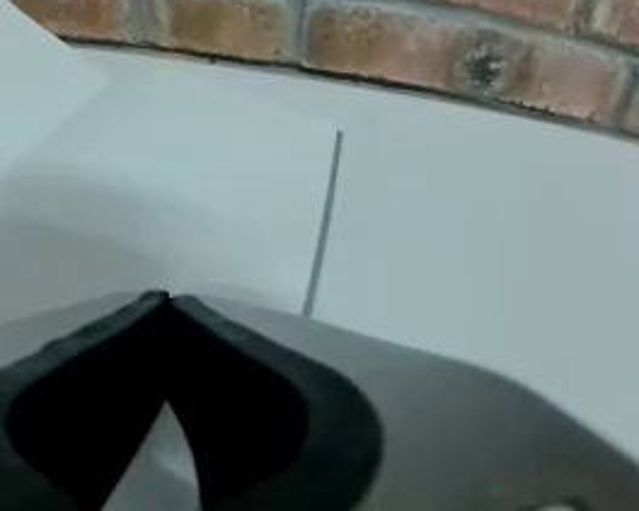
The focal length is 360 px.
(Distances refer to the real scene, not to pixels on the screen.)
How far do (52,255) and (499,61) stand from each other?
28.2 cm

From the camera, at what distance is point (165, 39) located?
0.223 meters

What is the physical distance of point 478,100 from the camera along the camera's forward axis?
0.255 m

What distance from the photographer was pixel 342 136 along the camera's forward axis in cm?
21.4

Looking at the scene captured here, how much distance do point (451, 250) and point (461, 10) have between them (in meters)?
0.146

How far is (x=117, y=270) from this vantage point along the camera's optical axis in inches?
5.26

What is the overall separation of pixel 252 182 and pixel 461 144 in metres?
0.137

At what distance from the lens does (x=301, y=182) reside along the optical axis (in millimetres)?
181

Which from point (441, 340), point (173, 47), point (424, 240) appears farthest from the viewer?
point (173, 47)

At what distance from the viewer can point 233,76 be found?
230 mm

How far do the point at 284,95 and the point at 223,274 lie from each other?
0.134 m

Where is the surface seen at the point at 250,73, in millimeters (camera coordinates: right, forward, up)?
(-42, 235, 124)

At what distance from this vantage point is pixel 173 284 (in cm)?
14.0

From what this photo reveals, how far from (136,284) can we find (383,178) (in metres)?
0.133

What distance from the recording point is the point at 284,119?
209 millimetres

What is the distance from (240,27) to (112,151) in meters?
0.131

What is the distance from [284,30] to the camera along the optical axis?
219 mm

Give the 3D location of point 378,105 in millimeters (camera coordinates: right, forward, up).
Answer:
(43, 241, 94)

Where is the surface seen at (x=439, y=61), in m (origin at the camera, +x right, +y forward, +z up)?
(0.087, 0.234, 0.119)

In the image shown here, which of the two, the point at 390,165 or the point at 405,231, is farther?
the point at 390,165

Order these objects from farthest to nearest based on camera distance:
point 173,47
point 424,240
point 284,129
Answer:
1. point 173,47
2. point 284,129
3. point 424,240
